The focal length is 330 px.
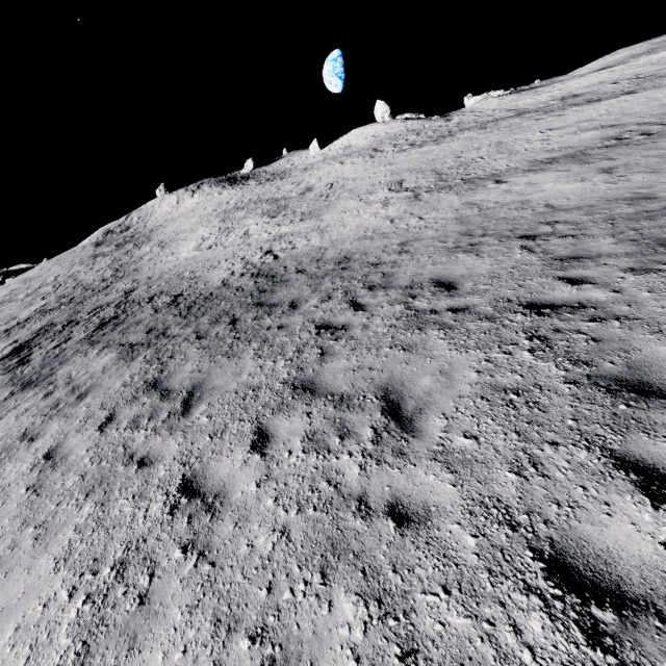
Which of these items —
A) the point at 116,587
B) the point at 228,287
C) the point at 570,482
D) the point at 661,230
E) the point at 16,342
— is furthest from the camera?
the point at 16,342

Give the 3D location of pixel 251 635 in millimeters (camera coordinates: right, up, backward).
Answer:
(-648, -2397, -2641)

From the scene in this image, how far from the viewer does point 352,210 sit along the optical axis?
2116 centimetres

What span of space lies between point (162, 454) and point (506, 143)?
83.3ft

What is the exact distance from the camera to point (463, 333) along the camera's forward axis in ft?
17.7

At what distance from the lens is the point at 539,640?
208cm

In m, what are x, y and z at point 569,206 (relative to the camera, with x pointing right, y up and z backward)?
(6.83, 3.65, -9.61)

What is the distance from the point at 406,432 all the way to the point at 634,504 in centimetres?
200

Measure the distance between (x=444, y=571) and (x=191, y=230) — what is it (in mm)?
42461

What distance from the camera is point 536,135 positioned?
20172mm

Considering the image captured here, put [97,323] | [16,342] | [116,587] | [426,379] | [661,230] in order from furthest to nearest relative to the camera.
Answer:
1. [16,342]
2. [97,323]
3. [661,230]
4. [426,379]
5. [116,587]

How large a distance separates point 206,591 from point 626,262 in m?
7.68

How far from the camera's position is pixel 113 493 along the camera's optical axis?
15.5 ft

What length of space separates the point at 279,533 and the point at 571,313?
16.2 feet

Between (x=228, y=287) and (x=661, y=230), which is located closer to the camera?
(x=661, y=230)

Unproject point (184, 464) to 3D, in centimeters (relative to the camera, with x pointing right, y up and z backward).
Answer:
(-212, -188, -475)

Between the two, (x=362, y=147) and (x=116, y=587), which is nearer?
(x=116, y=587)

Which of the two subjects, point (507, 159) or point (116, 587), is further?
point (507, 159)

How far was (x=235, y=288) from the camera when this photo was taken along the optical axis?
13680 millimetres

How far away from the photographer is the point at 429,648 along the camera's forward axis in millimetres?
2217

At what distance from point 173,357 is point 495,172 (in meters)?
17.4

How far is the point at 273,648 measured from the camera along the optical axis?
8.24 feet

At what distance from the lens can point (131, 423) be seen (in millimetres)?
6383
